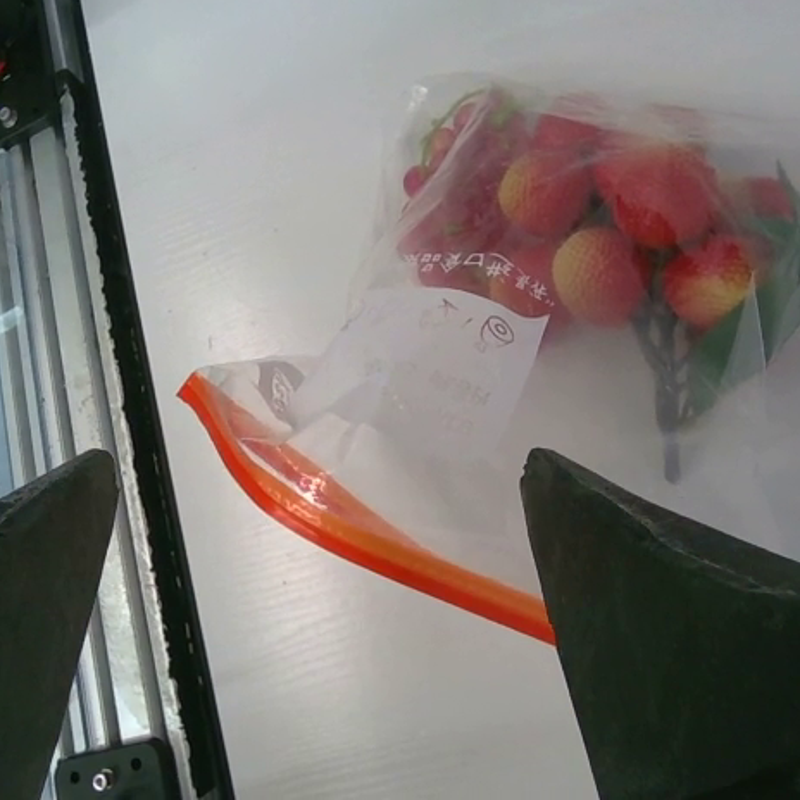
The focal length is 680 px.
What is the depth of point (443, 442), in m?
0.196
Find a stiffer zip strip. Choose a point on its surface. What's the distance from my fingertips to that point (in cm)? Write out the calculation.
Where the fingertips would meet: pixel (317, 462), depth ≈ 14.9 cm
Stiffer zip strip: pixel (347, 525), depth ≈ 19.8 cm
Forward = object depth − fingertip depth = 19.8 − 14.9 = 4.9 cm
Right of the fingertips ≈ 0.8 cm
Down from the fingertips ≈ 2.4 cm
Straight-line distance = √(forward² + right² + down²) = √(4.9² + 0.8² + 2.4²) = 5.5 cm
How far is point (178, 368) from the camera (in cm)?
40.6
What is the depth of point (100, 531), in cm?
13.6
